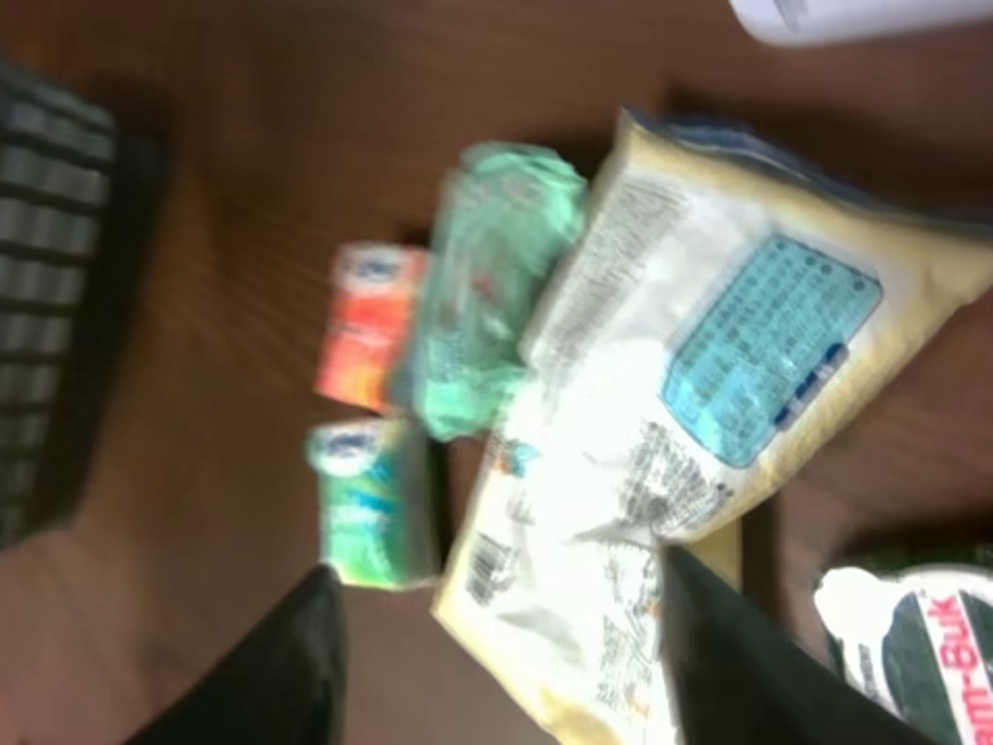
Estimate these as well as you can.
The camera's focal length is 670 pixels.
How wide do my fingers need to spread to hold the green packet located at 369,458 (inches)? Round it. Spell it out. Two inches
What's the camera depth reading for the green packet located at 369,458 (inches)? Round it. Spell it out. Eleven inches
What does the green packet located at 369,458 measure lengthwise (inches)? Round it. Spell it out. Three inches
